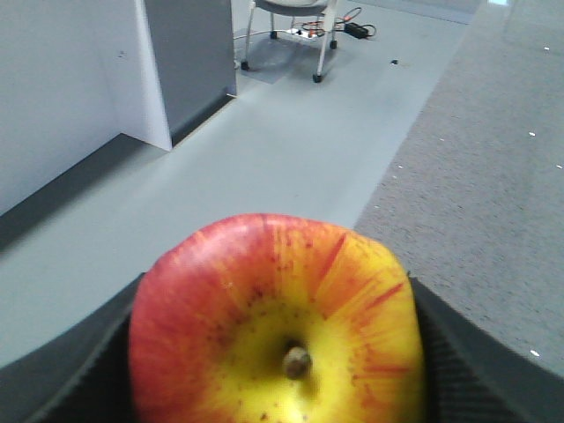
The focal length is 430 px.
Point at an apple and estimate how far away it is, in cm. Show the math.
Position in the image: (275, 317)
Edge pixels: (131, 318), (416, 318)
Size in pixels = 416 − 131 = 285 px
Physical size ≈ 5.8 cm
Distance = focal length × physical size ÷ size in pixels = 430 × 5.8 ÷ 285 = 8.8 cm
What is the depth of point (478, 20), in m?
1.249
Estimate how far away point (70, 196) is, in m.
1.892
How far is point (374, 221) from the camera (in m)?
0.669
